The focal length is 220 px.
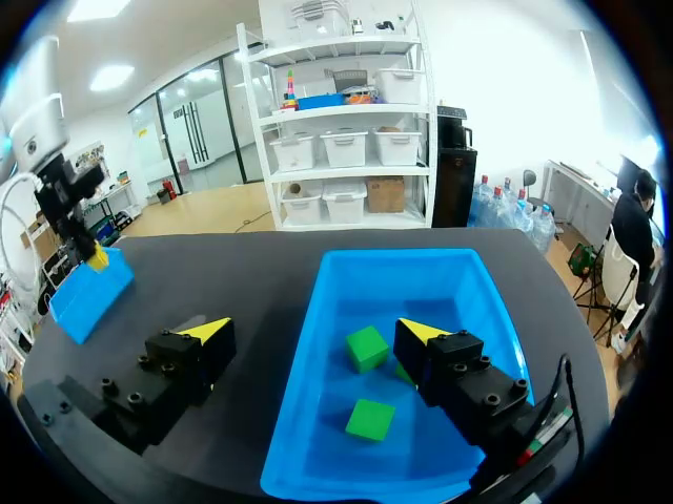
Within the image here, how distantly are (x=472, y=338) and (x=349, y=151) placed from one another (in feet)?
4.453

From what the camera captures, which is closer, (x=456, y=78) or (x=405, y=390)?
(x=405, y=390)

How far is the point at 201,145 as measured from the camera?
117.08 inches

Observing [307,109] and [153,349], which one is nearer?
[153,349]

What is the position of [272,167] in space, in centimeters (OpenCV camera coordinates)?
(-36.7, -57.2, 153.8)

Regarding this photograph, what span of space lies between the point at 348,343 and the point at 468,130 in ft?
5.478

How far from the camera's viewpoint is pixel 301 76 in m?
1.374

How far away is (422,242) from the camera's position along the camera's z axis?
353 millimetres

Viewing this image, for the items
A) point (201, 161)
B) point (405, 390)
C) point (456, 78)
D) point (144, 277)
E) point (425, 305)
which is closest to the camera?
point (405, 390)

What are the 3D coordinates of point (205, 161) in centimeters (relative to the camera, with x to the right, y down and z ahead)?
(-194.0, -139.3, 312.7)

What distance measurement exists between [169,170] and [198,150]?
78.5cm

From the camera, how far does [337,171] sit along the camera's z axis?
131.9 centimetres

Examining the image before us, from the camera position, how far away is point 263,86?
4.681 feet

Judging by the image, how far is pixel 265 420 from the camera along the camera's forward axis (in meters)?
0.152

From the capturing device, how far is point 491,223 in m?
1.139

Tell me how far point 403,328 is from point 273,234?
0.356 metres

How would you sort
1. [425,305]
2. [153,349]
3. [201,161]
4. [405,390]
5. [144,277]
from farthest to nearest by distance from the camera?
[201,161] → [144,277] → [425,305] → [405,390] → [153,349]

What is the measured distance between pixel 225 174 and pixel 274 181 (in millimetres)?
2312

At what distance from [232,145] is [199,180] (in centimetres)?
94.7

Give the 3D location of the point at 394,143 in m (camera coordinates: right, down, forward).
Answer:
(0.432, -0.614, 1.190)

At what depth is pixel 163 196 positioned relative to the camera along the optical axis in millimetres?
3157

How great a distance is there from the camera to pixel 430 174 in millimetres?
1239
